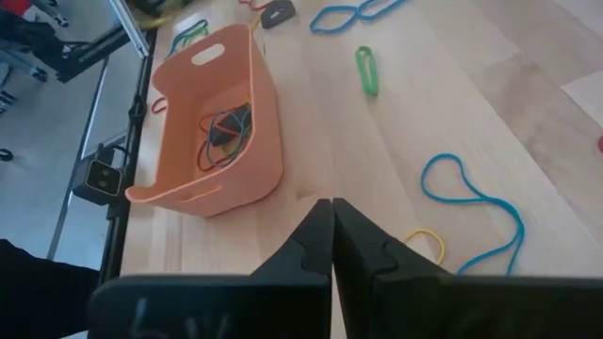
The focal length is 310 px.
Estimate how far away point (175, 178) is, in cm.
34.2
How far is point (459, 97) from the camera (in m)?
0.277
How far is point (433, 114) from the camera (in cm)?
27.9
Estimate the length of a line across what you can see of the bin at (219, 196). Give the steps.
Actual size ~ 21.6 cm
Edge pixels: (196, 215), (240, 24)
Size in the image = sqrt((240 - 196)**2 + (215 - 24)**2) = 196 px
